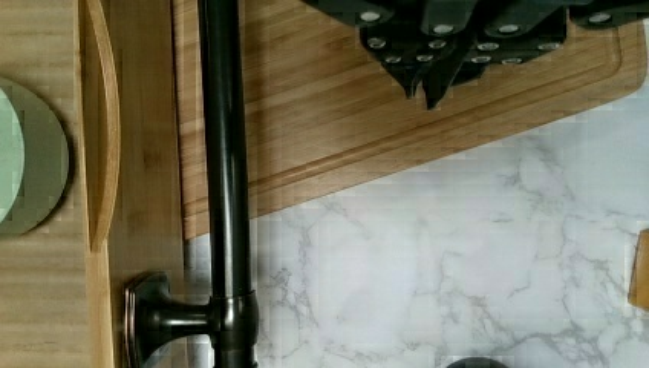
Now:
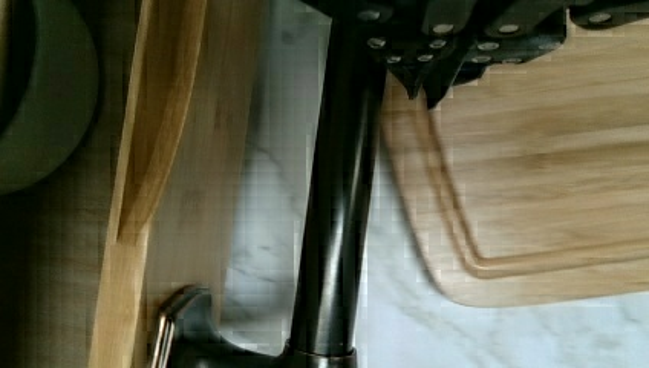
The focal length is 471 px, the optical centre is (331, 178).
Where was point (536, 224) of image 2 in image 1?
hidden
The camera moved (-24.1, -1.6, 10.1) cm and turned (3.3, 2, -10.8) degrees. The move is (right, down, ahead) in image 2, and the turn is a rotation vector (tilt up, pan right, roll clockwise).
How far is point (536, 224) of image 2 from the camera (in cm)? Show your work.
Same point in image 1: hidden, so can't triangulate
Depth: about 22.9 cm
